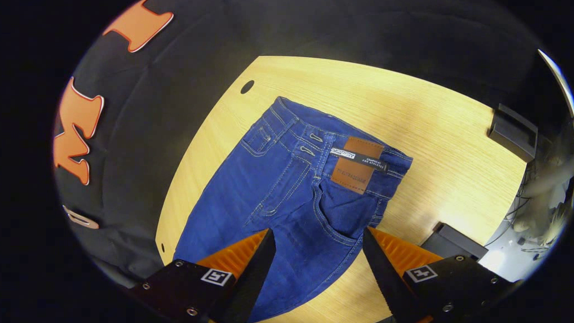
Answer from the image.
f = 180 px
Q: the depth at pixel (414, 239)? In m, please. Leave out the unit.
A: 0.134
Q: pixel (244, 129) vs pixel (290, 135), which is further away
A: pixel (244, 129)
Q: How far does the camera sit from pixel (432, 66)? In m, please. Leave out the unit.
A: 0.413
